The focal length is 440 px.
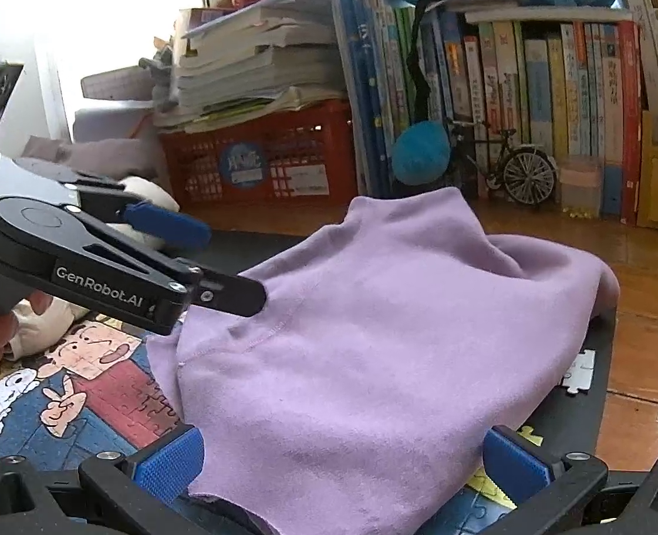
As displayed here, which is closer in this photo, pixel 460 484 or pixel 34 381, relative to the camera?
pixel 460 484

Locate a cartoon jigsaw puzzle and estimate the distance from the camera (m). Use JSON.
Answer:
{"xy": [81, 385], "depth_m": 0.266}

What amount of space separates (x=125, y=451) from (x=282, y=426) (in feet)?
0.377

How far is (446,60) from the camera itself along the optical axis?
0.481m

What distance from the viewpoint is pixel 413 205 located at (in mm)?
295

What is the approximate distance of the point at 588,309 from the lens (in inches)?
7.66

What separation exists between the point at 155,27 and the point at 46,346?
0.666 meters

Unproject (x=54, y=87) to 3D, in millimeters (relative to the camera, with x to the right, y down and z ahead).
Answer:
(-431, -300, 556)

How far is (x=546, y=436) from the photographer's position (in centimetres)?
16.8

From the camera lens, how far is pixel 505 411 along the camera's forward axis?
0.487 feet

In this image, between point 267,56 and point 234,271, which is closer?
point 234,271

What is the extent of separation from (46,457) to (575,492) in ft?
0.855

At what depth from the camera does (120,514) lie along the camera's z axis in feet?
0.201

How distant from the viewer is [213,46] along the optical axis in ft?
1.716

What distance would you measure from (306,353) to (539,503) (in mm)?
136

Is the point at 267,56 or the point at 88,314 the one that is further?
the point at 267,56

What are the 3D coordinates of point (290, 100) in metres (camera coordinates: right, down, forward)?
(-0.044, -0.193, 0.479)

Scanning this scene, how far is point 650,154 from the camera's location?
36.3cm
